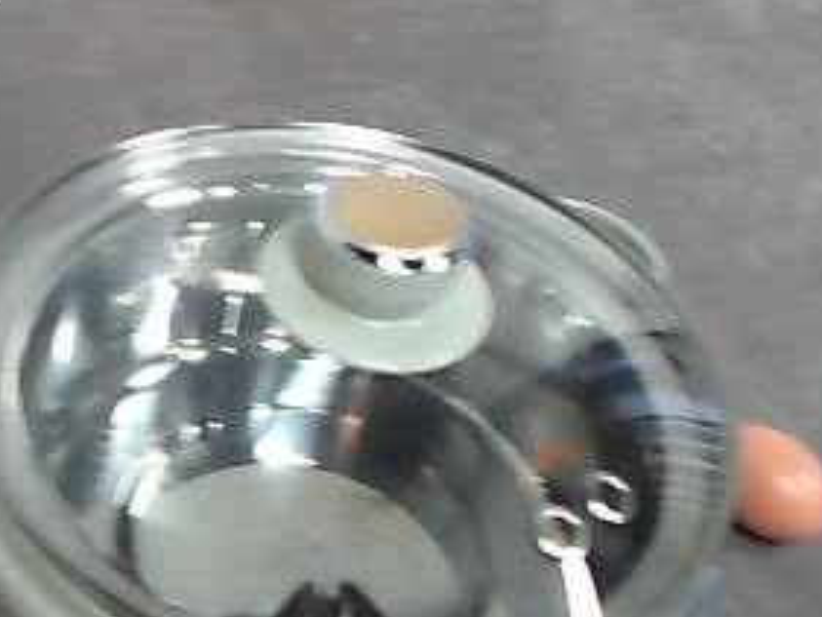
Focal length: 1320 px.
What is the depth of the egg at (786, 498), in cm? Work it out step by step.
Real span ≈ 4.6 cm
Edges: (785, 542), (789, 434)
Span in pixels = sqrt((789 - 785)^2 + (542 - 434)^2) = 108 px
Distance from the camera = focal length * real span / span in pixels = 1320 * 4.6 / 108 = 56.2 cm
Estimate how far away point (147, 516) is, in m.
0.477
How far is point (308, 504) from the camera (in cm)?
51.6
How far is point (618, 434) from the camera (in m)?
0.454
